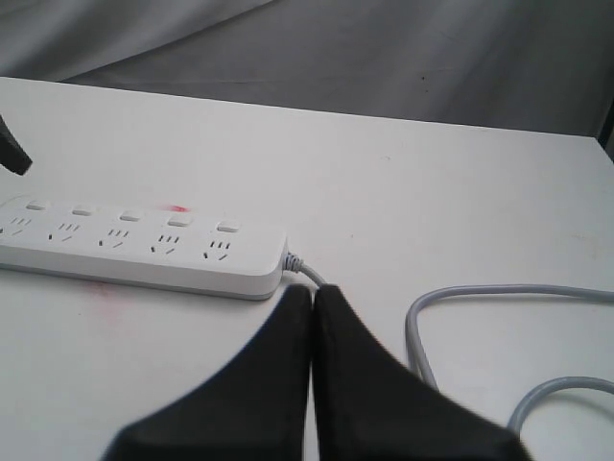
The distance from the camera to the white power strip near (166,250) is thirty-eight centimetres.
